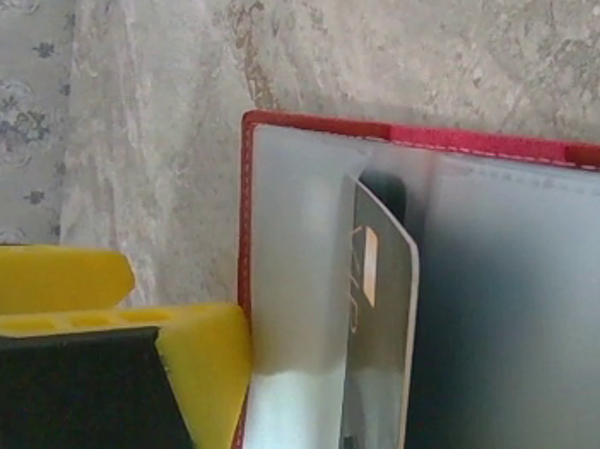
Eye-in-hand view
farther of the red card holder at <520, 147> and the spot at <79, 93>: spot at <79, 93>
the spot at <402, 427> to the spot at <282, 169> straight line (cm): 8.3
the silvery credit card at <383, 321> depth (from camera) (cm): 9.5
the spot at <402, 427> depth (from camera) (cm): 8.1
